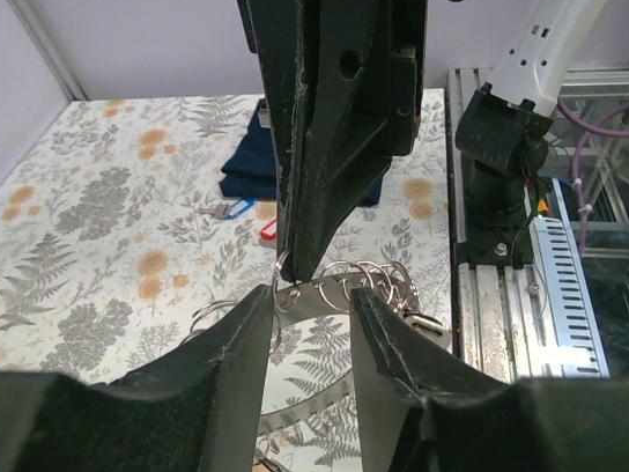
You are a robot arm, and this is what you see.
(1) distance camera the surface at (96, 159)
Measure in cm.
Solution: approx. 73.9 cm
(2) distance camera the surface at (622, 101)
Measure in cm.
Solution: approx. 69.3 cm
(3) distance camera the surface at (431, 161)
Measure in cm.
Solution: approx. 62.4 cm
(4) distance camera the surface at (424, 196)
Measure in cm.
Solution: approx. 58.4 cm
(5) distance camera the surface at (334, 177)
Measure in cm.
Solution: approx. 17.6 cm
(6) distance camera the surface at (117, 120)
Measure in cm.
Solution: approx. 80.9 cm
